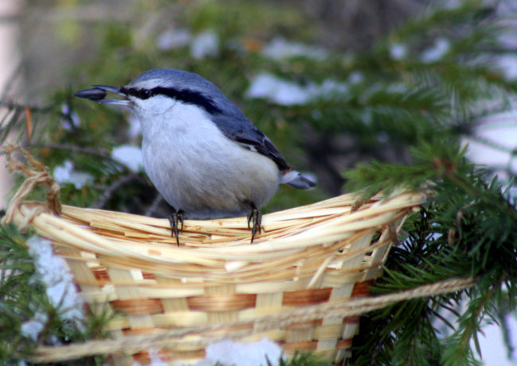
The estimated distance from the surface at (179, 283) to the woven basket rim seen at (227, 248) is 31 mm.
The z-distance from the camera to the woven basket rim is 390 mm.
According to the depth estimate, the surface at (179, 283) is 391 mm from the camera.
